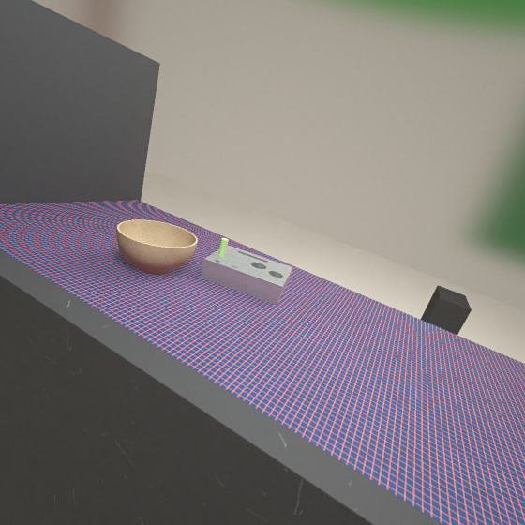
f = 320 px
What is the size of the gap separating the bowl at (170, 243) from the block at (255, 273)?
3 centimetres

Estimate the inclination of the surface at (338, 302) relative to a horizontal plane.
0°

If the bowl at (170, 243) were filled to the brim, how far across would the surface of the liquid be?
15 centimetres

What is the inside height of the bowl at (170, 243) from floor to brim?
7 centimetres

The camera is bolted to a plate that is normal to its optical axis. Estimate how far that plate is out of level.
71°

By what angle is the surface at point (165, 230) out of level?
83°

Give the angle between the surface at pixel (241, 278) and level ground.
90°

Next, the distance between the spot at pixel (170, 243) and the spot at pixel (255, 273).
22 centimetres

